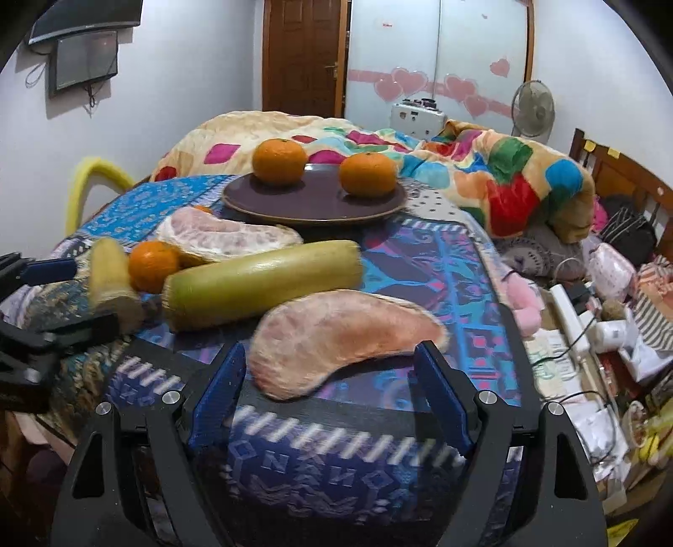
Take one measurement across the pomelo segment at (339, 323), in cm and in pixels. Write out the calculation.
True span: about 3.8 cm
Edges: (330, 291), (352, 364)
Apparent span = sqrt((352 - 330)^2 + (364 - 291)^2) = 76 px
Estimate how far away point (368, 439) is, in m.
0.093
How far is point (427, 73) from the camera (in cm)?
140.2
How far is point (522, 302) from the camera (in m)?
0.385
